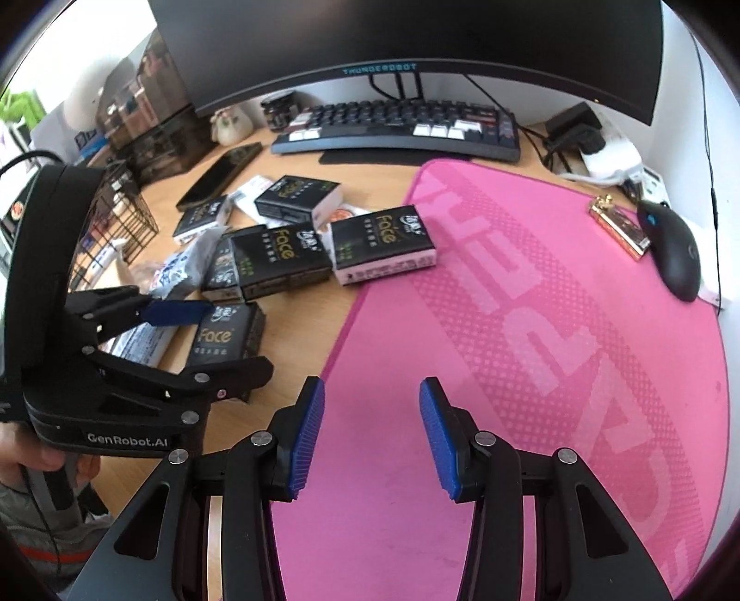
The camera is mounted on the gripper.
> What depth does the camera see the pink desk mat at (555, 370) at? (in millimeters) Leave out the unit.
134
> i need the depth for the spot at (257, 272)
(in millimeters) Leave out the unit.
167
> Is the spot at (482, 157) nearer to the camera than the spot at (436, 458), or the other way round?
spot at (436, 458)
> I'd like the distance from the camera to the spot at (169, 174). (in millimeters) Leave out the unit.
422
> Which of the spot at (268, 464) and the spot at (223, 227) is the camera farther from?
spot at (223, 227)
> In this photo, does the spot at (342, 101) lie less than 230 mm from the point the shot was taken from?
No.
